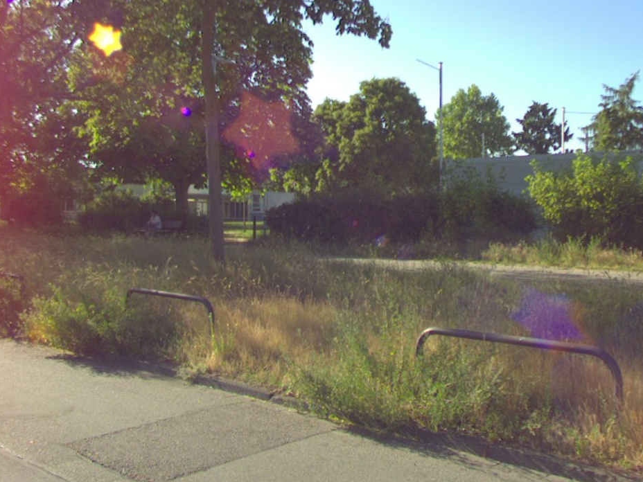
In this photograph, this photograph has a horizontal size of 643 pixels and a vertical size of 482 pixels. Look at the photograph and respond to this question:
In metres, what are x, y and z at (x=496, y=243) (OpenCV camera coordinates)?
(4.02, 0.04, 15.93)

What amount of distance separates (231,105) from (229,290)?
1813 centimetres

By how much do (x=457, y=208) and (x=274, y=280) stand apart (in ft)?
29.0

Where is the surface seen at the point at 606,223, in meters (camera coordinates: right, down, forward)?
(6.34, -0.39, 15.42)

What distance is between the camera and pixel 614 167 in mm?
15921

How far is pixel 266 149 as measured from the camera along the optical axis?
27175mm

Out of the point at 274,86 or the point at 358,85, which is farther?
the point at 358,85

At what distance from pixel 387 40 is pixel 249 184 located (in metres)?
22.0

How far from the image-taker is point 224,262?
33.9ft

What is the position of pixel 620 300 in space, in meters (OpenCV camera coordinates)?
(3.61, 0.69, 8.44)

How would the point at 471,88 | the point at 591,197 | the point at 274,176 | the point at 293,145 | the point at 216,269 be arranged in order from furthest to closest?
the point at 471,88
the point at 274,176
the point at 293,145
the point at 591,197
the point at 216,269

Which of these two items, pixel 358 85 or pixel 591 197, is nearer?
pixel 591 197

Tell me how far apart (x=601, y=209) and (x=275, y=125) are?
15.5m

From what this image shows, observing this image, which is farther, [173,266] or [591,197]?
[591,197]

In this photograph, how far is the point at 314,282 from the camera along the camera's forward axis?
10.2m

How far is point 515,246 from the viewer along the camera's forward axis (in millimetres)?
15894

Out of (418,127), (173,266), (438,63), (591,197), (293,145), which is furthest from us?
(418,127)

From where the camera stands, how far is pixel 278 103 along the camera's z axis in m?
28.3

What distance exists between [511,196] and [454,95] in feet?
174

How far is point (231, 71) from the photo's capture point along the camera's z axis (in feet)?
87.2

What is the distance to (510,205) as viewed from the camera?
1697 centimetres

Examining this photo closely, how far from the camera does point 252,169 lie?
101 ft

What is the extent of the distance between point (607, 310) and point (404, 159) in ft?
102
